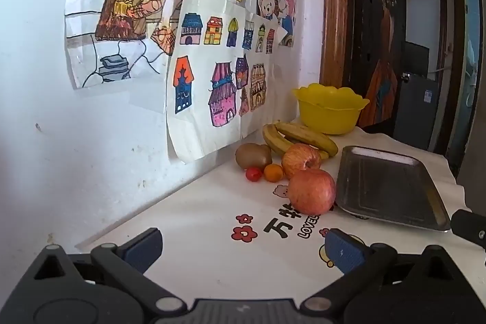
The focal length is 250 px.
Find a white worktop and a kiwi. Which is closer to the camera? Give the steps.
White worktop: at (207, 260), depth ≈ 26.0 cm
Kiwi: at (252, 156), depth ≈ 43.6 cm
Comparison: 26.0 < 43.6
Answer: white worktop
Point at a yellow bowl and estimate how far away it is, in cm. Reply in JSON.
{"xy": [329, 109], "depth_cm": 59.9}
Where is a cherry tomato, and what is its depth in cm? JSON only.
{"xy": [253, 174], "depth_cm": 42.2}
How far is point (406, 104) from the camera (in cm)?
159.9
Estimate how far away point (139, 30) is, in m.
0.25
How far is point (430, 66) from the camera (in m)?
1.83
